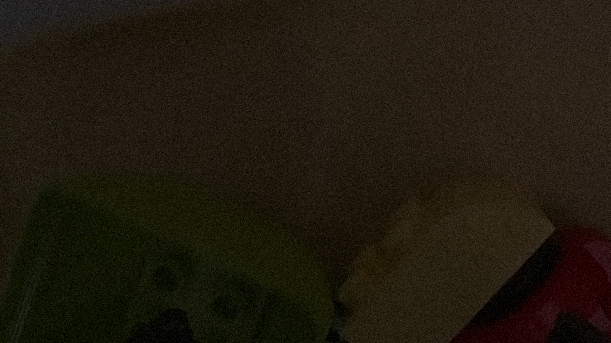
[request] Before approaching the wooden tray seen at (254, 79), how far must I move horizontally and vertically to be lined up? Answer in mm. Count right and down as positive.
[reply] (-30, -23)
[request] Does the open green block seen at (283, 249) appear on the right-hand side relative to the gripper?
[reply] no
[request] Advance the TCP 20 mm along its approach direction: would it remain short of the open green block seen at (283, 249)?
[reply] yes
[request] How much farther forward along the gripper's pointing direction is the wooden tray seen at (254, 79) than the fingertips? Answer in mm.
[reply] 69
